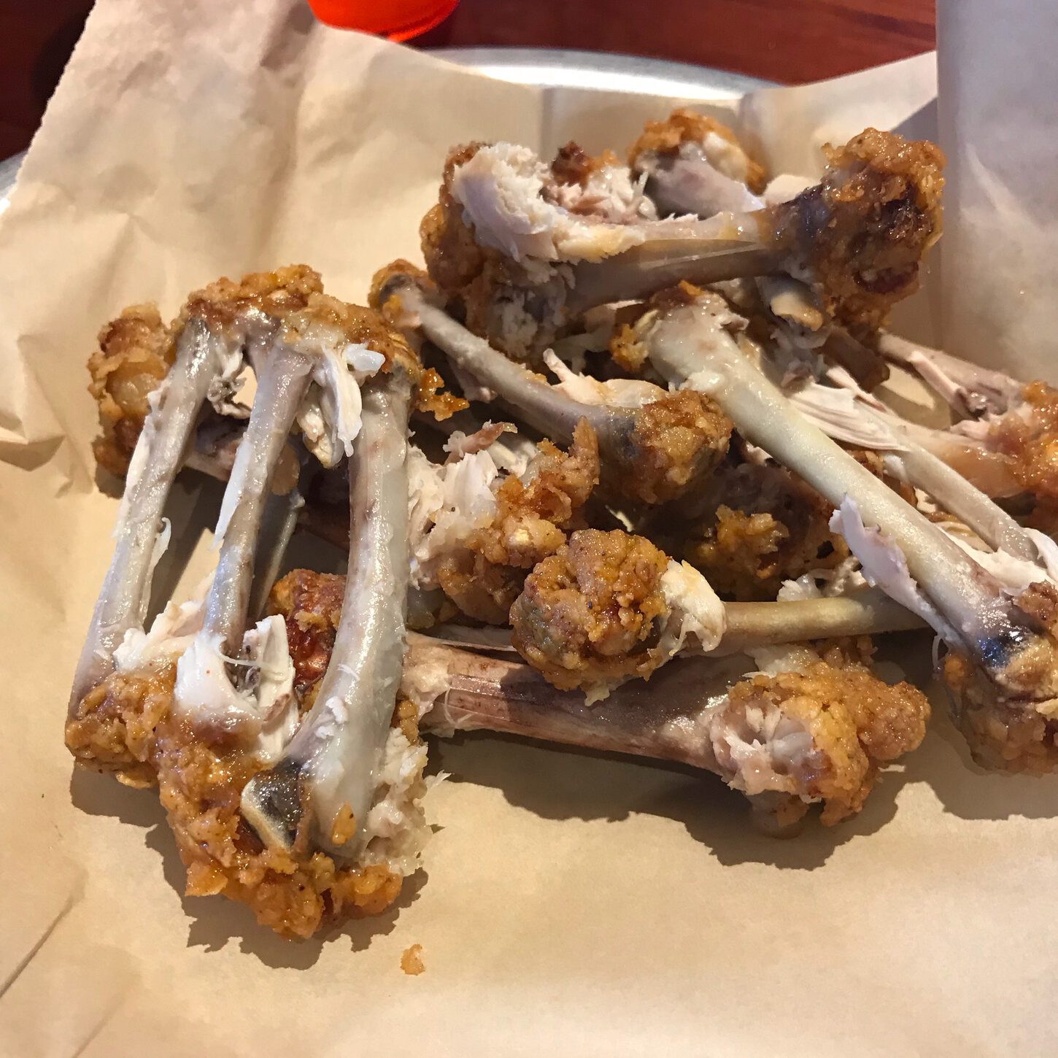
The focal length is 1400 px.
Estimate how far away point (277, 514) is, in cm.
19.4
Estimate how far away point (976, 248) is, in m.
0.205
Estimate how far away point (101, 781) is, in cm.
18.0
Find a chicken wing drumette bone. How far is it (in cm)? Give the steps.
Pixel: (658, 717)
Edge pixels: (298, 649), (917, 744)
Apparent size = √((917 - 298)² + (744 - 649)²) = 626 px
Physical size ≈ 8.0 cm
Distance from the camera = focal length · physical size / apparent size = 1400 · 8.0 / 626 = 17.9 cm
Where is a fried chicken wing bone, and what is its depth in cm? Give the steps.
Pixel: (241, 672)
Edge pixels: (263, 921), (273, 275)
Apparent size = √((273 - 263)² + (921 - 275)²) = 646 px
Physical size ≈ 8.0 cm
Distance from the camera = focal length · physical size / apparent size = 1400 · 8.0 / 646 = 17.3 cm
